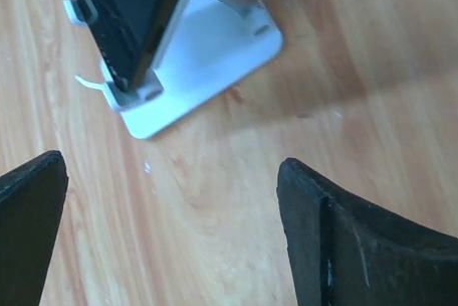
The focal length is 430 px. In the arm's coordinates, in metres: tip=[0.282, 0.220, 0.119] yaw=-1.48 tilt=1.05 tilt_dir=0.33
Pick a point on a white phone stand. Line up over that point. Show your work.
White phone stand: at (222, 39)
Where the gripper would land: (249, 165)
Offset right in the image ≈ -0.012 m
Offset up in the image ≈ 0.074 m
Image right, in the arm's axes = (cos(yaw), sin(yaw)) = (cos(-1.48), sin(-1.48)) = (0.091, -0.996)
Image up, in the arm's axes = (-sin(yaw), cos(yaw)) = (0.996, 0.091)
Move = offset right · image right + offset up · image up = -0.012 · (0.091, -0.996) + 0.074 · (0.996, 0.091) = (0.073, 0.019) m
New position = tip + move = (0.282, 0.220) + (0.073, 0.019) = (0.355, 0.239) m
Distance to move = √(0.073² + 0.019²) = 0.075 m
Lined up already (within 0.02 m)? 0.075 ≥ 0.02, so no
